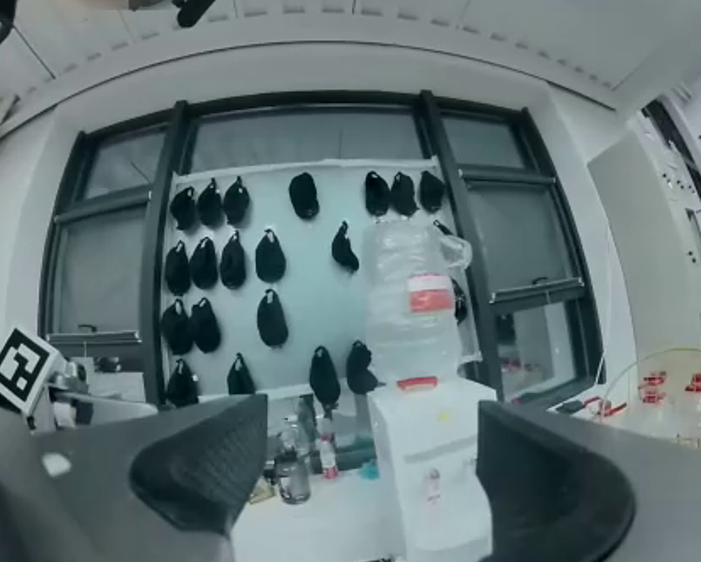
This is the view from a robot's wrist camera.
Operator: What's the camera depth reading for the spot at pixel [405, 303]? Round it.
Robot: Roughly 0.7 m
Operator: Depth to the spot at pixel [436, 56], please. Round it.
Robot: Roughly 1.3 m
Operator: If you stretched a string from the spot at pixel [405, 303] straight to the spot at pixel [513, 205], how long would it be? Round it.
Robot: Roughly 1.4 m
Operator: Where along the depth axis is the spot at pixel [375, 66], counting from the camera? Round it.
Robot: Roughly 1.4 m
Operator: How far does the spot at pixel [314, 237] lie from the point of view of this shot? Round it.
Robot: Roughly 1.4 m
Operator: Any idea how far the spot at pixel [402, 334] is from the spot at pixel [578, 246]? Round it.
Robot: Roughly 1.7 m
